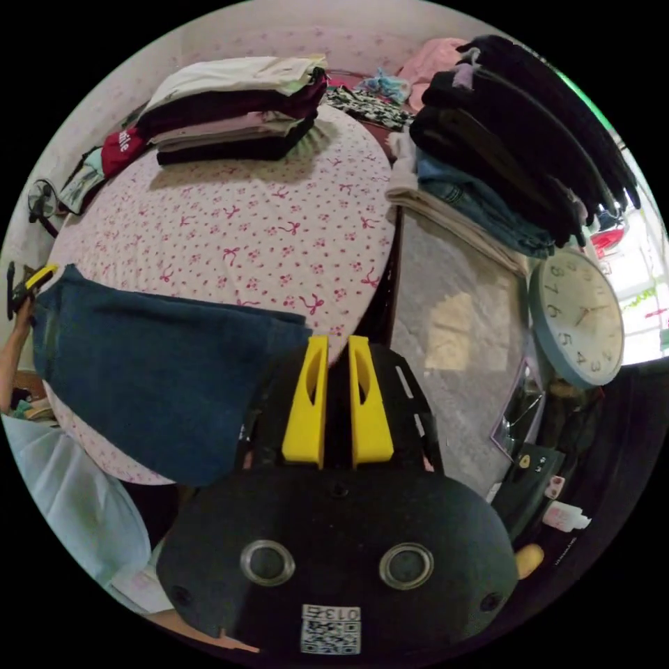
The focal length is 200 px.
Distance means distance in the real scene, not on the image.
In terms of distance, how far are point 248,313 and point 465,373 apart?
310 millimetres

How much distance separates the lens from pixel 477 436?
0.240 meters

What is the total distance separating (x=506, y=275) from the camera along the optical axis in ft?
0.902

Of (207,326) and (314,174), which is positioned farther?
(314,174)

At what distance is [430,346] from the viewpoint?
0.242m

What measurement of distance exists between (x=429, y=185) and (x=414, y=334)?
0.735 feet

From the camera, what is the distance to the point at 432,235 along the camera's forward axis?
26.2 cm

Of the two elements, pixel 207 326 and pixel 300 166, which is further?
pixel 300 166

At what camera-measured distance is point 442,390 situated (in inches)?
9.39

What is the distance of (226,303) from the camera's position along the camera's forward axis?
0.238 metres

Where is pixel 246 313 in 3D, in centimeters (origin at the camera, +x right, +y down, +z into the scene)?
(-11.1, -3.3, 22.7)

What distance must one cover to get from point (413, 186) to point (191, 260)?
1.154ft

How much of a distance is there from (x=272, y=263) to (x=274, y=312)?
0.243 ft

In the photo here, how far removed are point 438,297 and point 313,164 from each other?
34.6 centimetres

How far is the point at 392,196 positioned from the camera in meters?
0.253

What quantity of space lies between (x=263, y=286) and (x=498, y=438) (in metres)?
0.454

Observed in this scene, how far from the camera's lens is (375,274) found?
274mm

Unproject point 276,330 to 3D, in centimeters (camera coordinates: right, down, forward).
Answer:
(-7.1, -1.1, 22.6)

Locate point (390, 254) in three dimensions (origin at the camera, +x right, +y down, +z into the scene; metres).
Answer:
(0.087, -0.136, 0.284)

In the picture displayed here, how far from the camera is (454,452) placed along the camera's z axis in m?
0.232
